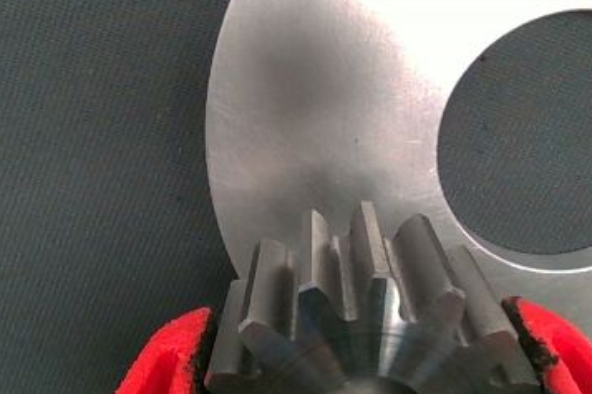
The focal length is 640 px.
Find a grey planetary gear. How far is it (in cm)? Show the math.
Position in the image: (372, 366)
Opposite edges: (213, 393), (528, 362)
Span in pixels = √((528 - 213)² + (393 - 362)²) = 317 px
Physical span ≈ 3.9 cm
Distance = focal length · physical span / span in pixels = 640 · 3.9 / 317 = 7.9 cm
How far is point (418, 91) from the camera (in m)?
0.111
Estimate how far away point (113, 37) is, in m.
0.115
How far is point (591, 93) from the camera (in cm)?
11.7
